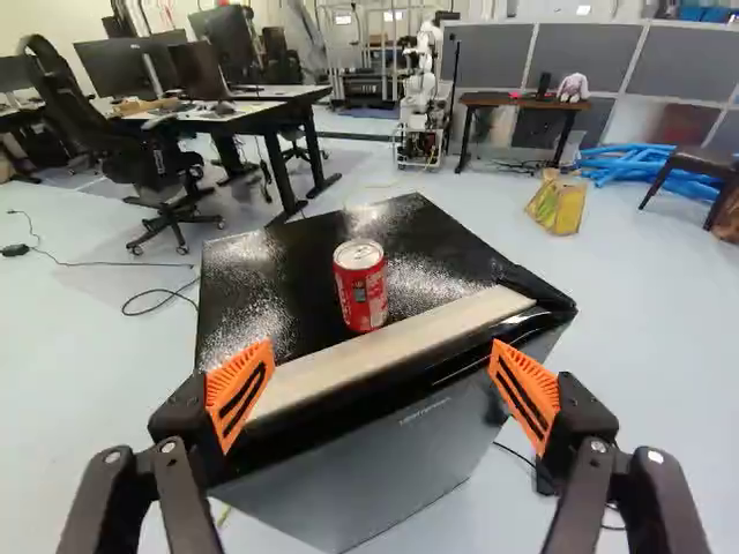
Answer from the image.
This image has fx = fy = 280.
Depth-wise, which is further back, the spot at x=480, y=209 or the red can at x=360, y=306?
The spot at x=480, y=209, by depth.
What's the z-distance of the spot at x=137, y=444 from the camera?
It's roughly 96.9 centimetres from the lens.
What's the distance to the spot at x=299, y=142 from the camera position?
About 357.6 centimetres from the camera.
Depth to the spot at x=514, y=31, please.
The spot at x=514, y=31 sits about 251.5 centimetres away.
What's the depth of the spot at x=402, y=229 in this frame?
Around 53.8 centimetres.
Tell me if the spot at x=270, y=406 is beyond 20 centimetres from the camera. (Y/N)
Y.
